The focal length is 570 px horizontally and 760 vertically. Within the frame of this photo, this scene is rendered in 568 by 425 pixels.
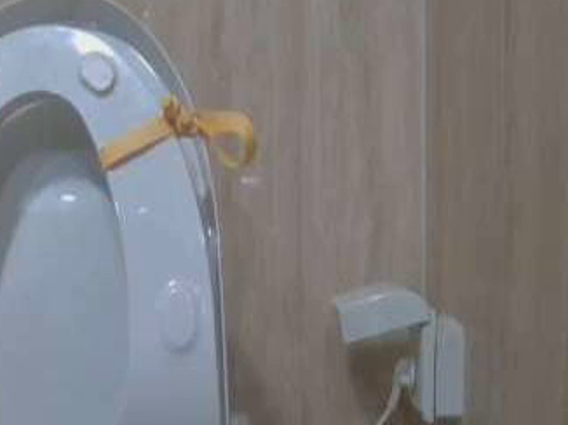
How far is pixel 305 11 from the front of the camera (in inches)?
33.05

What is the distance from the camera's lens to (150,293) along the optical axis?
45.9 cm

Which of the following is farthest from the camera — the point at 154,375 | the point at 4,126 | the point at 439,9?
the point at 439,9

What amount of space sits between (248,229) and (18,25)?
37.7 centimetres

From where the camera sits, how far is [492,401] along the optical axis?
0.631 metres

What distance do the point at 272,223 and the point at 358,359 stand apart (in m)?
0.190

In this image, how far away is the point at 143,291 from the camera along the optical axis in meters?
0.460

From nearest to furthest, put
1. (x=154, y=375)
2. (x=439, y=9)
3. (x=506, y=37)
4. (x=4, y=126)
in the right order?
(x=154, y=375) < (x=4, y=126) < (x=506, y=37) < (x=439, y=9)

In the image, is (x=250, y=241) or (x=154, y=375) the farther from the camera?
(x=250, y=241)

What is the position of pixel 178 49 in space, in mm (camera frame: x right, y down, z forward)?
(-155, -176, 828)

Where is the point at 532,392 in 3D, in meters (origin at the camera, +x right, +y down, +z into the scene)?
(0.230, 0.129, 0.554)

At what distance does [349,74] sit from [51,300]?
488 millimetres

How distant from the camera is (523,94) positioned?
1.904 feet

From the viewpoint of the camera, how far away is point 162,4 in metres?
0.832

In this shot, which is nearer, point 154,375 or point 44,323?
point 154,375

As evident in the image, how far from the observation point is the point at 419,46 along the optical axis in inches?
33.26

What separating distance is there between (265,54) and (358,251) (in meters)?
0.248

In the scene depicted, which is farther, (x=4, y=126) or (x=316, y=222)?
(x=316, y=222)

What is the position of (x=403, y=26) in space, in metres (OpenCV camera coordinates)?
(0.161, -0.191, 0.843)

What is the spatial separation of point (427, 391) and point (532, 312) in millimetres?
183

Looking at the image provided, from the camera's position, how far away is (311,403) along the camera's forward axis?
2.654 ft

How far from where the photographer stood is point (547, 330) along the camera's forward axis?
0.530m

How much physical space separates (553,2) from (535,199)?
0.128 m
